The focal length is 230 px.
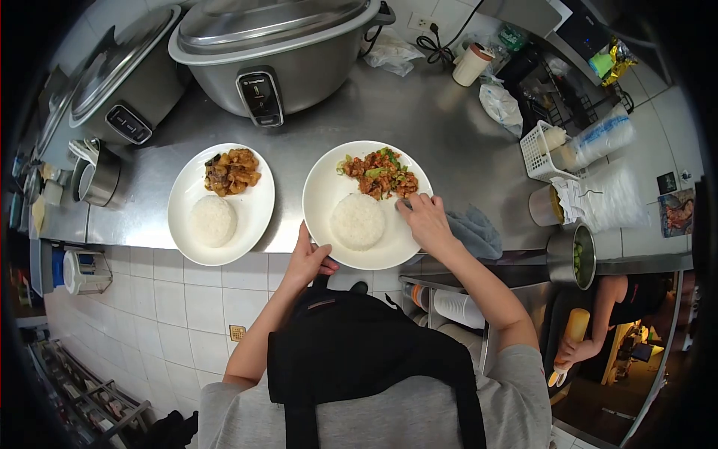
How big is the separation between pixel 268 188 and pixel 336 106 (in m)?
0.29

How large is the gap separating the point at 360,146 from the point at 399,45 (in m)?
0.38

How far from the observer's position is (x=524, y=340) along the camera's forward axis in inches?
10.37

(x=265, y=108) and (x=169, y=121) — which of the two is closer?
(x=265, y=108)

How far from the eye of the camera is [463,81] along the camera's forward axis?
0.55 metres

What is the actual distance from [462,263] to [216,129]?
618 mm

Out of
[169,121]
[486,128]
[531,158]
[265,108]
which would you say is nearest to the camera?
[265,108]

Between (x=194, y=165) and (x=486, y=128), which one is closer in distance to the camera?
(x=194, y=165)

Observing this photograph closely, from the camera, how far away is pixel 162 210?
40.2 centimetres

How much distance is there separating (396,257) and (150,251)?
1.64 m

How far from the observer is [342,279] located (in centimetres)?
121.6

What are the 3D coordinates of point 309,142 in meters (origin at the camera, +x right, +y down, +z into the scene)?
(-0.114, -0.208, 0.489)

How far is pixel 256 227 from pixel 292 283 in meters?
0.13

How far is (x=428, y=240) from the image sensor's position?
37.3 centimetres

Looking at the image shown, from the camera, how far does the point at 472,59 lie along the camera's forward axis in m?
0.46

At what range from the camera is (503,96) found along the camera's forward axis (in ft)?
1.70

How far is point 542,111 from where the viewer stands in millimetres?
570

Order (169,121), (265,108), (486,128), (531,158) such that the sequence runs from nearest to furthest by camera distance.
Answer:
1. (265,108)
2. (169,121)
3. (531,158)
4. (486,128)

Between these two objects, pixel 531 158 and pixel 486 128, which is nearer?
pixel 531 158

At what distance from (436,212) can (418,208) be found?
34 mm

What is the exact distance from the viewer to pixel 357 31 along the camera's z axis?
0.33m

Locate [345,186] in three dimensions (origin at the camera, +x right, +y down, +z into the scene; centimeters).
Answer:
(-2.8, -9.4, 46.2)

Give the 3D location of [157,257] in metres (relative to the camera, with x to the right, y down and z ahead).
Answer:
(-1.339, 0.161, 1.081)
